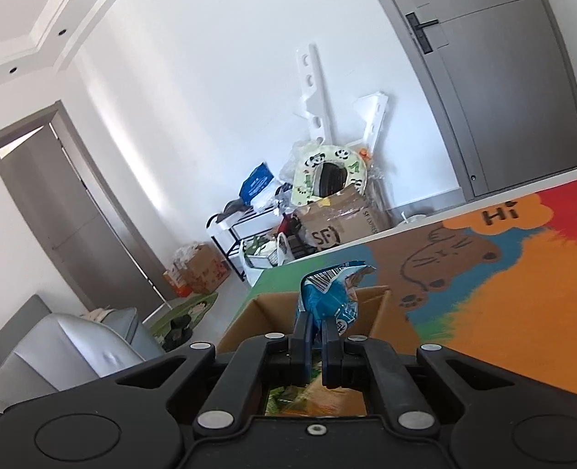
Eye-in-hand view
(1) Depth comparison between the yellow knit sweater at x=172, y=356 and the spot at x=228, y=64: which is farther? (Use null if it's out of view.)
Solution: null
